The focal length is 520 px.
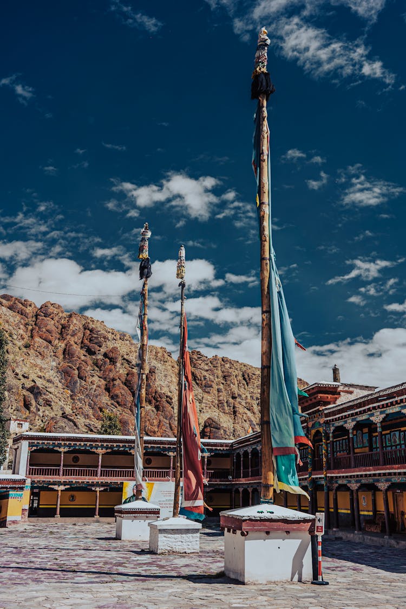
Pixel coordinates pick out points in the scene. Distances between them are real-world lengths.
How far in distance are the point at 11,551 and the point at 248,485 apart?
22.9m

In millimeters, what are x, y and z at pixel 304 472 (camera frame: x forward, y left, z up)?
(27547, -5334, -8819)

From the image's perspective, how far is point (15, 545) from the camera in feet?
58.5

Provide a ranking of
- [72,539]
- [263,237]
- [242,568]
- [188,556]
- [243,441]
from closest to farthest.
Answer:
[242,568]
[263,237]
[188,556]
[72,539]
[243,441]

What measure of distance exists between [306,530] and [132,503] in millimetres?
10472

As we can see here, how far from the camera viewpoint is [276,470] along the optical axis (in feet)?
31.4

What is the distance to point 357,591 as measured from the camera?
29.5 ft

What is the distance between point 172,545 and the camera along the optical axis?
1442cm

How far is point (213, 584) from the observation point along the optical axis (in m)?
9.16

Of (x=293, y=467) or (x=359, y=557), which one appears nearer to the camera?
(x=293, y=467)

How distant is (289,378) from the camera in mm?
9984

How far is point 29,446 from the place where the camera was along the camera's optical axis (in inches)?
1389

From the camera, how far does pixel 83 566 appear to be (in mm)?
11977

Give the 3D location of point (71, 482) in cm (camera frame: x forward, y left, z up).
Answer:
(3534, 885, -1201)

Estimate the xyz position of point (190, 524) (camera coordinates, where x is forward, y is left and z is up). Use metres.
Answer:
(14.45, 0.34, -6.05)

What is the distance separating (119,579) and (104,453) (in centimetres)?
2981

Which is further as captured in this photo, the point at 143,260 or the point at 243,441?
the point at 243,441

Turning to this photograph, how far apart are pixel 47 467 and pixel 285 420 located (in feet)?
102

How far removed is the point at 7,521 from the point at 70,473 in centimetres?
558

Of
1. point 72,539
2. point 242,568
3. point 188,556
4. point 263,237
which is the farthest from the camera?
point 72,539

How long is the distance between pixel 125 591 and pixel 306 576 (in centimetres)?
315

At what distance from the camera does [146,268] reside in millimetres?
21422

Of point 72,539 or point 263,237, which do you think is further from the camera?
point 72,539
